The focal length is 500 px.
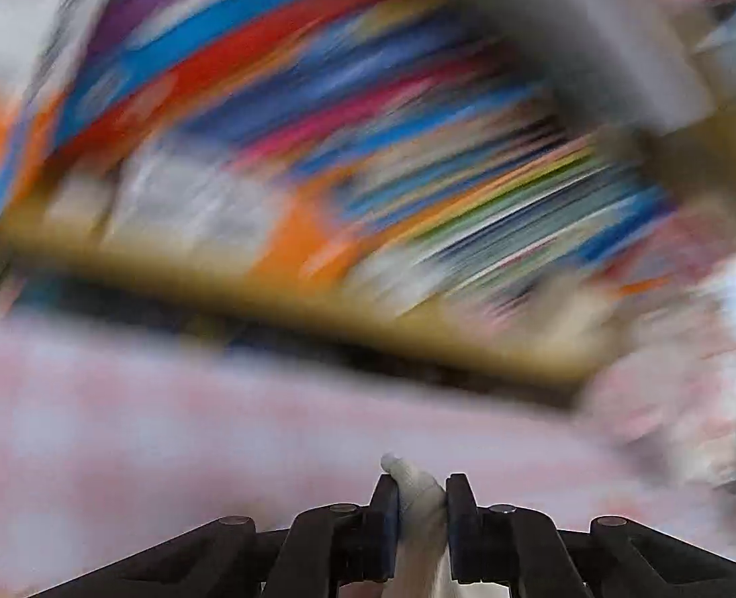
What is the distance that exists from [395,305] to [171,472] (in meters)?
0.192

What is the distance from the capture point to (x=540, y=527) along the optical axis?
86 millimetres

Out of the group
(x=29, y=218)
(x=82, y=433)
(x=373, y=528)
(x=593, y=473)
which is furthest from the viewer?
(x=593, y=473)

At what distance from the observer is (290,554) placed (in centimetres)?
7.8

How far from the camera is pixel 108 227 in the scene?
24.5cm

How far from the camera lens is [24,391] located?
0.603ft

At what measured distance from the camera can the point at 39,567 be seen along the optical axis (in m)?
0.128

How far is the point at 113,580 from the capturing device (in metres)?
0.064

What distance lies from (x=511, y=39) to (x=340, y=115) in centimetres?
11.7

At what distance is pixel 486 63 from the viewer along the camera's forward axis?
0.313 m

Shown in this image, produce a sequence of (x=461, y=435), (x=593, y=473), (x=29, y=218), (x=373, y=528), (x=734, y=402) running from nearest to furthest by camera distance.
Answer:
(x=373, y=528)
(x=29, y=218)
(x=461, y=435)
(x=593, y=473)
(x=734, y=402)

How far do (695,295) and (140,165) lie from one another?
1.920 ft

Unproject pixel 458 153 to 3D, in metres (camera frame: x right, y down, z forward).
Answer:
(0.066, -0.113, 0.368)

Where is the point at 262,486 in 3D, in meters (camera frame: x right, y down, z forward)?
(-0.050, 0.084, 0.214)

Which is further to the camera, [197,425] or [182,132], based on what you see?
[182,132]

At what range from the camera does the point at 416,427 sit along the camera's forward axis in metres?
0.311

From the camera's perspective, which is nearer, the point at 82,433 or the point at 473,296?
the point at 82,433

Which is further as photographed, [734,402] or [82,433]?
[734,402]

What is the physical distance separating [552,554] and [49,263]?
0.280 meters

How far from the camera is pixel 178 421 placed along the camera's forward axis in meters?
0.221

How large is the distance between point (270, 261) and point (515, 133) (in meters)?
0.222

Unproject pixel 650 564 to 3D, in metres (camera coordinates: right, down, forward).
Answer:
(0.046, 0.043, 0.064)

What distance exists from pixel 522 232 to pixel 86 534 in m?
0.384
